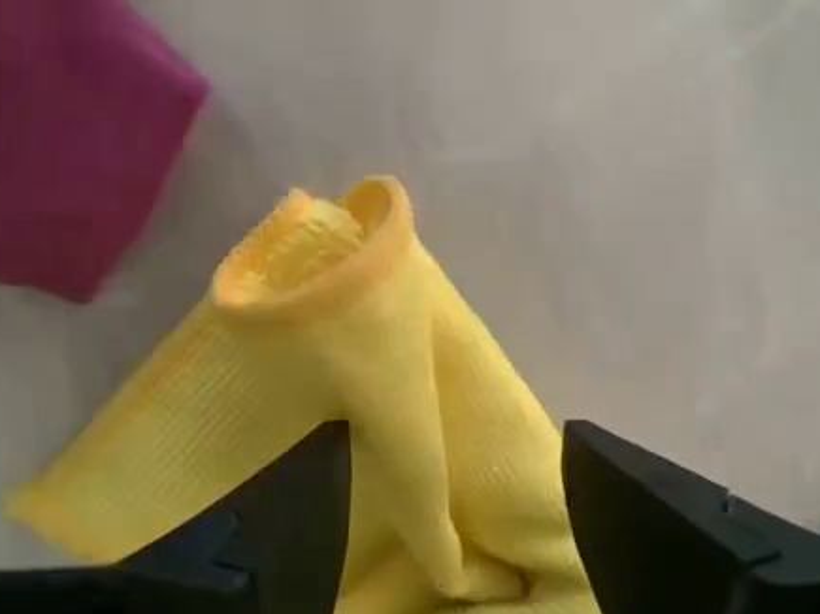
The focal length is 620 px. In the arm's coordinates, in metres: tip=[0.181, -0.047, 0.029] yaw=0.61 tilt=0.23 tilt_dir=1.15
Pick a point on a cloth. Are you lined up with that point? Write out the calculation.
Cloth: at (440, 492)
Spot straight below the gripper: (451, 428)
Gap right in the image ≈ -0.002 m
Gap up in the image ≈ -0.012 m
Image right, in the arm's axes = (cos(yaw), sin(yaw)) = (cos(0.61), sin(0.61)) = (0.820, 0.573)
Image up, in the arm's axes = (-sin(yaw), cos(yaw)) = (-0.573, 0.820)
Move = gap right × image right + gap up × image up = -0.002 × (0.820, 0.573) + (-0.012) × (-0.573, 0.820) = (0.005, -0.011) m
Goal = tip + move = (0.181, -0.047) + (0.005, -0.011) = (0.186, -0.058) m
Distance to move = √(0.005² + (-0.011)²) = 0.012 m
Lined up (within 0.02 m)? 0.012 < 0.02, so yes
